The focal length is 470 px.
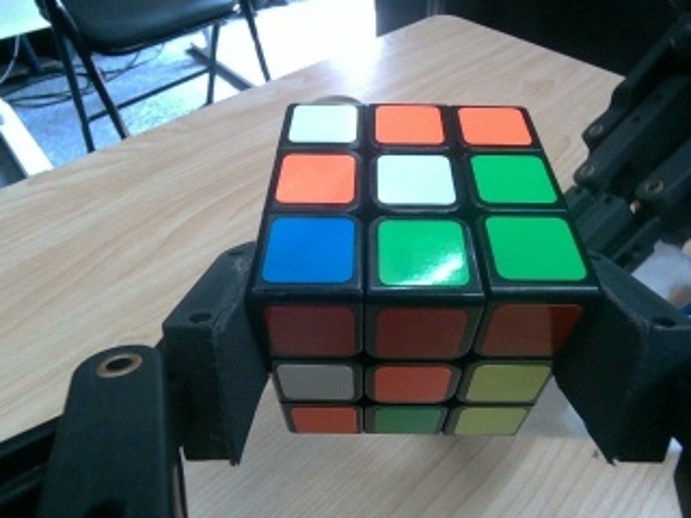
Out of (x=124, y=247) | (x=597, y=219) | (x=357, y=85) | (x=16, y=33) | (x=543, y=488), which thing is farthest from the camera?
(x=16, y=33)

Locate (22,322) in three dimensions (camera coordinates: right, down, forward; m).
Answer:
(-0.181, 0.036, 0.269)

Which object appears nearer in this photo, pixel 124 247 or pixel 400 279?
pixel 400 279

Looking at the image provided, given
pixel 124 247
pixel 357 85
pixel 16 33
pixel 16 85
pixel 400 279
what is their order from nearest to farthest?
1. pixel 400 279
2. pixel 124 247
3. pixel 357 85
4. pixel 16 33
5. pixel 16 85

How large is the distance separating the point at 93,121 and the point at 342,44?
3.275ft

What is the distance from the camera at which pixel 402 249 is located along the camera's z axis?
69 millimetres

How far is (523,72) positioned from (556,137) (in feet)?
0.37

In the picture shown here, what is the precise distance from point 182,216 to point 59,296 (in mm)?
88

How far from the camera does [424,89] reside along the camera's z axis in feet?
1.43

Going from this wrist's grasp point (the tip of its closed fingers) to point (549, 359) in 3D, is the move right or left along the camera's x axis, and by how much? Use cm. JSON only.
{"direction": "right", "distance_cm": 1.9}

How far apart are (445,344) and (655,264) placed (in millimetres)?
112

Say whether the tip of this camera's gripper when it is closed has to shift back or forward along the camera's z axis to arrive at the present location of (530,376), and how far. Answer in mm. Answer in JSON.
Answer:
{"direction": "back", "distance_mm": 33}

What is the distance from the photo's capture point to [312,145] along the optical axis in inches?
3.32

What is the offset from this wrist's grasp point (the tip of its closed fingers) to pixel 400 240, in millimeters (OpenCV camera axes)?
(-6, -10, -43)

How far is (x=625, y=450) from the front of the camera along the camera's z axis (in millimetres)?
62

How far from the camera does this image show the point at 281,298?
0.07 metres

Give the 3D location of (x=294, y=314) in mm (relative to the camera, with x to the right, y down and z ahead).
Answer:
(-7, 8, 68)

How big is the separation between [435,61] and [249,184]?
0.838 ft

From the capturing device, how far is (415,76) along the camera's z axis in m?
0.45

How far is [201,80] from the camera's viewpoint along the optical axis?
5.458ft

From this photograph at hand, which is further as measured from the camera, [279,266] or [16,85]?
[16,85]

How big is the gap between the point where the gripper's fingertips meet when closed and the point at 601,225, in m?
0.07

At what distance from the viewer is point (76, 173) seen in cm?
36.2

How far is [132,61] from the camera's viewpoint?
176.4cm

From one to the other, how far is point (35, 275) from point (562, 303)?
317 millimetres

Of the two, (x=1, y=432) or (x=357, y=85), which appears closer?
(x=1, y=432)

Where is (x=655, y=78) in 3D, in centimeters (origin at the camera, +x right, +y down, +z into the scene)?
(10.5, -6.1, 15.4)
